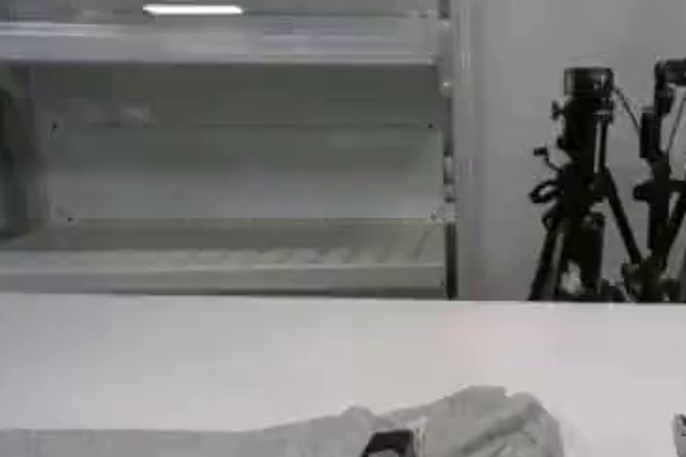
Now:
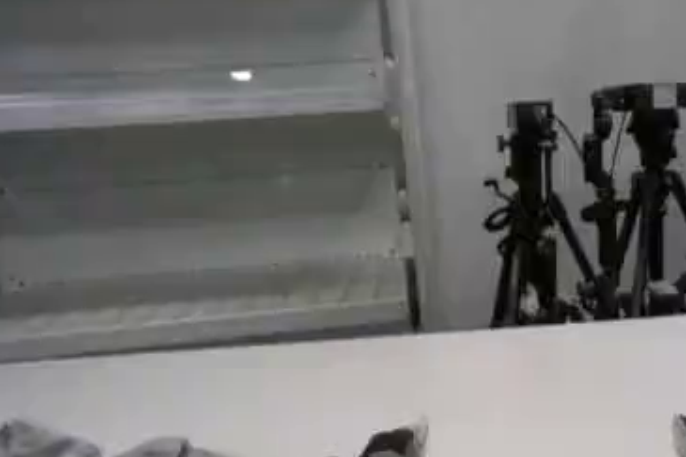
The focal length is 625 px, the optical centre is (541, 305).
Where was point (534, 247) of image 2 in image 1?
[581, 222]
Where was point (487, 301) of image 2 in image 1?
[527, 275]
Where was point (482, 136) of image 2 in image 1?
[535, 105]
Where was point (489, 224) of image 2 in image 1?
[535, 196]
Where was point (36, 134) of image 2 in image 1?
[93, 70]
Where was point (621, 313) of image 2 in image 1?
[665, 298]
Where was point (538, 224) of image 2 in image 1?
[587, 199]
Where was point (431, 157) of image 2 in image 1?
[482, 122]
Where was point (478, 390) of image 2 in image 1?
[510, 365]
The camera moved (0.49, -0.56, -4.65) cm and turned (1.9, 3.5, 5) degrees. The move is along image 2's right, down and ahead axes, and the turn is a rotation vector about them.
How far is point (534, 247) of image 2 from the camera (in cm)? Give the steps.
Same point in image 1: (581, 222)
Lens distortion: small
Corrected for the turn = (581, 222) rotated by (-1.9, -3.5, -5) degrees = (536, 242)
Parallax in y = 242 - 247 = -5 px, too small to triangulate
Depth by eye ≈ 114.6 cm
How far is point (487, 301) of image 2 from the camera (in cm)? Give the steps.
Same point in image 1: (527, 275)
Lens distortion: small
Corrected for the turn = (527, 275) rotated by (-1.9, -3.5, -5) degrees = (487, 299)
Parallax in y = 299 - 301 = -2 px, too small to triangulate
Depth by eye ≈ 166.5 cm
